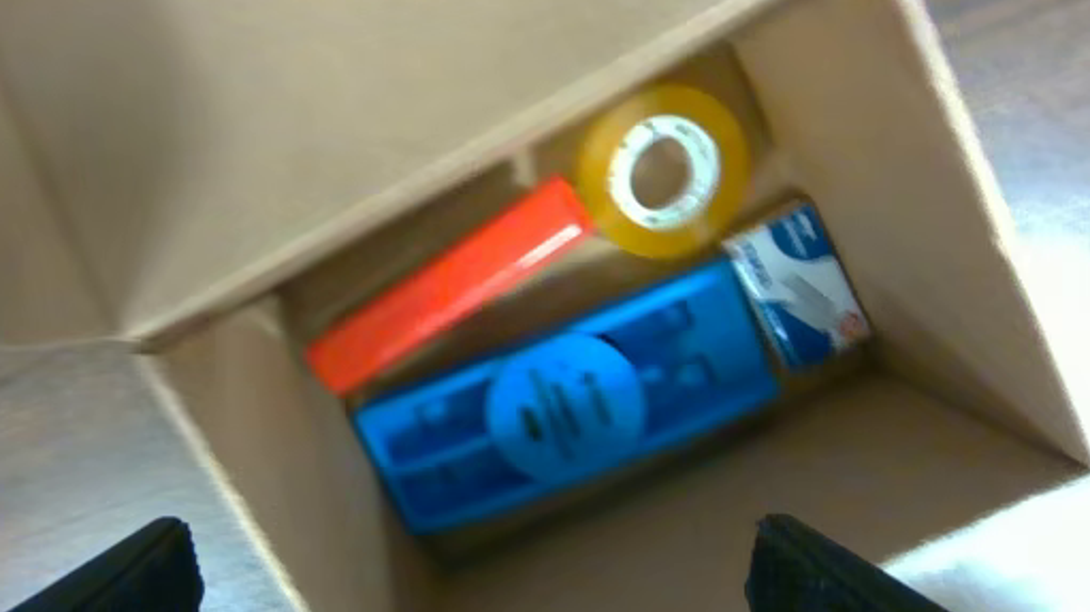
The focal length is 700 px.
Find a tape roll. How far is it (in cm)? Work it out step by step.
Pixel: (664, 201)
Opposite edges: (588, 212), (743, 134)
Size in the image = √((743 − 588)² + (212 − 134)²) = 174 px
Actual size ≈ 5.6 cm
Depth = focal length × actual size / size in the image = 700 × 5.6 / 174 = 22.5 cm
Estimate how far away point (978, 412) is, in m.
0.197
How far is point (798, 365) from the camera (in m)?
0.242
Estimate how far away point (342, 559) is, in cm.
20.2
